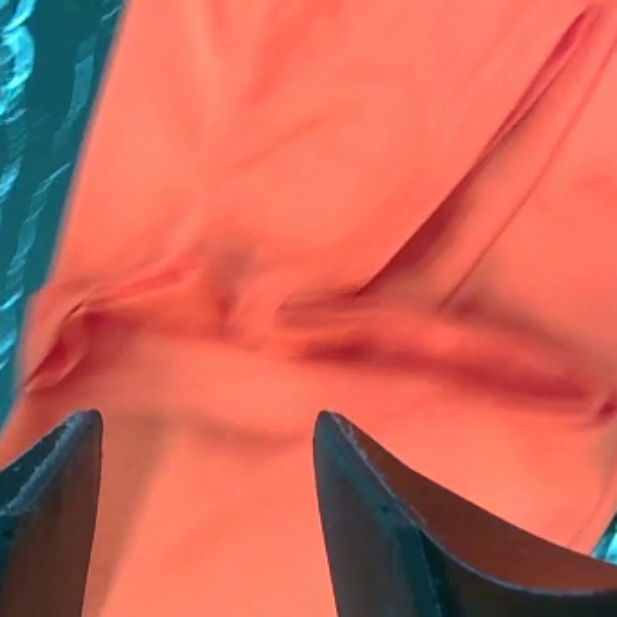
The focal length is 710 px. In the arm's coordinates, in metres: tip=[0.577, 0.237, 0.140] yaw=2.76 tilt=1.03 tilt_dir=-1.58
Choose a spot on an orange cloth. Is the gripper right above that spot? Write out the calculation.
Orange cloth: pixel (433, 174)
Where the gripper would land: (378, 403)
Error right in the image ≈ 0.021 m
Error up in the image ≈ 0.077 m
Image right, in the arm's axes = (cos(yaw), sin(yaw)) = (cos(2.76), sin(2.76)) = (-0.928, 0.372)
Image up, in the arm's axes = (-sin(yaw), cos(yaw)) = (-0.372, -0.928)
Move = error right × image right + error up × image up = 0.021 × (-0.928, 0.372) + 0.077 × (-0.372, -0.928) = (-0.048, -0.064) m
Goal = tip + move = (0.577, 0.237) + (-0.048, -0.064) = (0.529, 0.173) m
Length of the move = √((-0.048)² + (-0.064)²) = 0.080 m
Lined up (within 0.02 m)? 0.080 ≥ 0.02, so no
